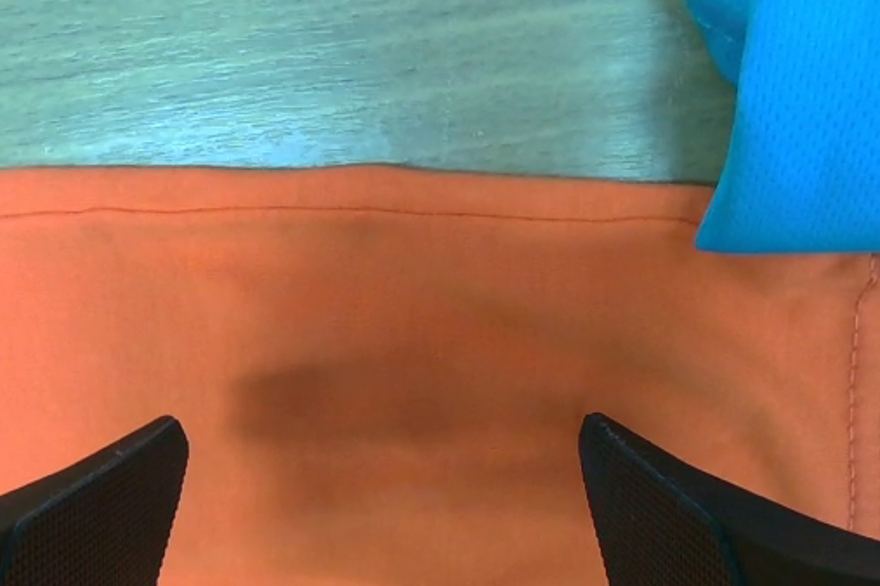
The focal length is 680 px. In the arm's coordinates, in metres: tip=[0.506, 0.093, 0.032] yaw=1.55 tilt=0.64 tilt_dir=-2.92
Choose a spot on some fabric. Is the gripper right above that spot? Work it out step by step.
Fabric: pixel (379, 349)
Going straight down, the gripper lands at: (390, 408)
Error right in the image ≈ -0.002 m
Error up in the image ≈ 0.014 m
Image right, in the arm's axes = (cos(yaw), sin(yaw)) = (cos(1.55), sin(1.55)) = (0.021, 1.000)
Image up, in the arm's axes = (-sin(yaw), cos(yaw)) = (-1.000, 0.021)
Move = error right · image right + error up · image up = -0.002 · (0.021, 1.000) + 0.014 · (-1.000, 0.021) = (-0.014, -0.002) m
Goal = tip + move = (0.506, 0.093) + (-0.014, -0.002) = (0.492, 0.091) m
Length of the move = √((-0.014)² + (-0.002)²) = 0.014 m
Lined up (within 0.02 m)? 0.014 < 0.02, so yes
